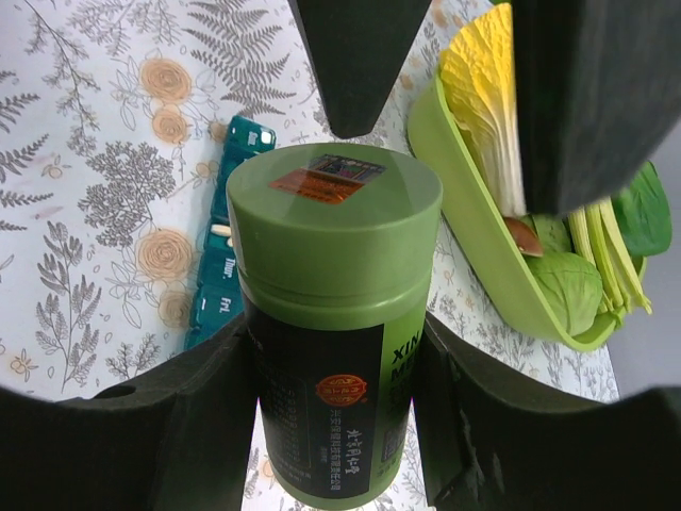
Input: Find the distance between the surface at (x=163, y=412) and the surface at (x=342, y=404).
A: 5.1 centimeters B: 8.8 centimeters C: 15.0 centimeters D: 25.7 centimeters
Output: A
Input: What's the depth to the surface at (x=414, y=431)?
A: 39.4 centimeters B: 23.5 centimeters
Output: A
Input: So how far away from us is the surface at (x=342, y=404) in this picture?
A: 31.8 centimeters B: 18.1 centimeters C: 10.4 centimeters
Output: C
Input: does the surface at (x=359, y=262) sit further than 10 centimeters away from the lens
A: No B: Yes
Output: A
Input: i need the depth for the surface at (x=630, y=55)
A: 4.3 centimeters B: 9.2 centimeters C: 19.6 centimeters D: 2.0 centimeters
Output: A
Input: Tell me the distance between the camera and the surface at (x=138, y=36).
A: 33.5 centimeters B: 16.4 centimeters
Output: A
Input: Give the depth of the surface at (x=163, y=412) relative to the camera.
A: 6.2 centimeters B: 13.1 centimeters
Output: A
